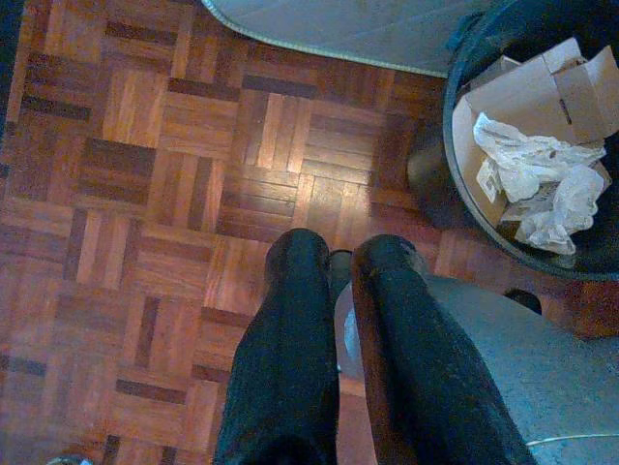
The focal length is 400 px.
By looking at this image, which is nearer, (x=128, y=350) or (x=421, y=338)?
(x=421, y=338)

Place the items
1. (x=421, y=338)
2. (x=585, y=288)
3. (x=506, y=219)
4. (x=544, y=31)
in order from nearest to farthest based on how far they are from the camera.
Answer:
1. (x=421, y=338)
2. (x=544, y=31)
3. (x=506, y=219)
4. (x=585, y=288)

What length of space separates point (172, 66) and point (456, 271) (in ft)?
1.906

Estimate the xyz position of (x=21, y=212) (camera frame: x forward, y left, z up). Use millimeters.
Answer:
(665, 491, 34)

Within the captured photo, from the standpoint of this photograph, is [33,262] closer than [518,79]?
No

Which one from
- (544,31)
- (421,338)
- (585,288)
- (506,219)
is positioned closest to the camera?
(421,338)

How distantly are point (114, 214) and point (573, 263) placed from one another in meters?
0.665

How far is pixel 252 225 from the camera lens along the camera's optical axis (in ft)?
2.122

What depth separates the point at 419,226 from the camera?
64.1 centimetres

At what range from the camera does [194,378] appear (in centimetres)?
65.2

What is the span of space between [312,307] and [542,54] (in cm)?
49.9

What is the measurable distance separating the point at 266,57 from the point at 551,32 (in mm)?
408

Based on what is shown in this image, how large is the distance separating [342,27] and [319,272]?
1.807 feet

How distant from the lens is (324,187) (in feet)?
2.118

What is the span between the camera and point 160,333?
2.153ft

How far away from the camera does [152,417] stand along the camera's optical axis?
65.6cm

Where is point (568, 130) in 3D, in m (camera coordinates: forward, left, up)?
(0.473, -0.316, 0.125)

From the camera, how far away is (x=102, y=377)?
2.164 feet

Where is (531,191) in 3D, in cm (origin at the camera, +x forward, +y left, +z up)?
(48.8, -27.9, 5.2)

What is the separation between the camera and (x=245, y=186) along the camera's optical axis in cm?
64.9

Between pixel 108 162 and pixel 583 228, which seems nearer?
pixel 583 228

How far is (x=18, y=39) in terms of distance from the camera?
2.165ft

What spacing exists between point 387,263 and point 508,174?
1.575 feet
